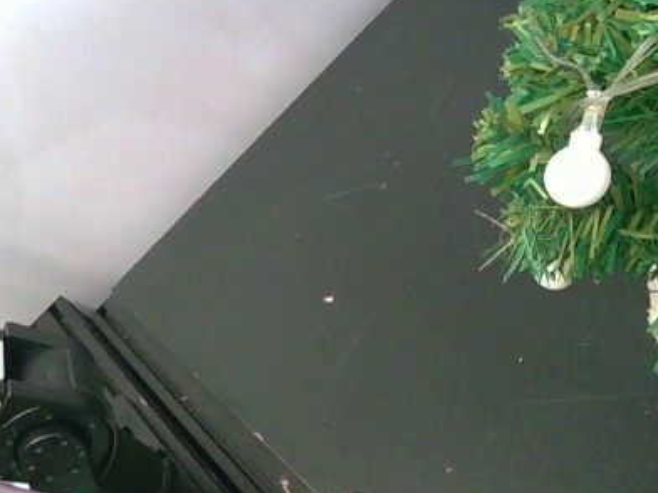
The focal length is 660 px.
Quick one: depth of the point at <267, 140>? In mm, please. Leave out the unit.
693

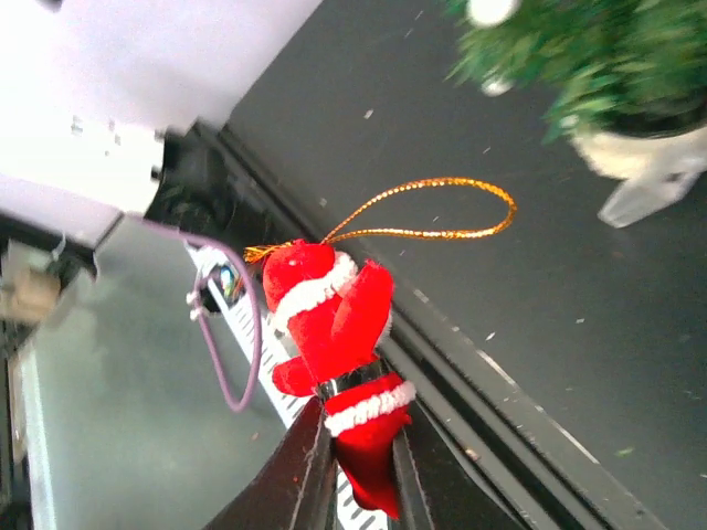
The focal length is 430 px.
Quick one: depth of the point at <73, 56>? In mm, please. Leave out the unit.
570

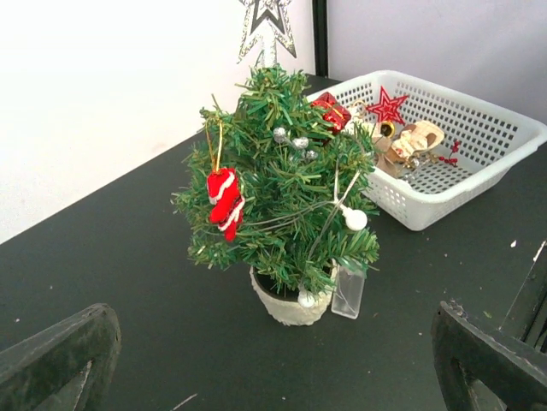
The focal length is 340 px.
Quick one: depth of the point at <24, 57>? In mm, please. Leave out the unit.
532

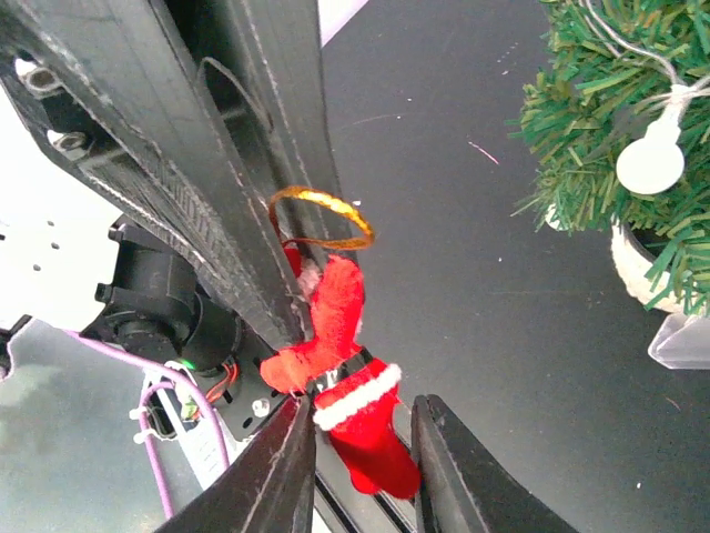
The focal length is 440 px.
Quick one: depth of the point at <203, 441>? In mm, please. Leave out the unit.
389

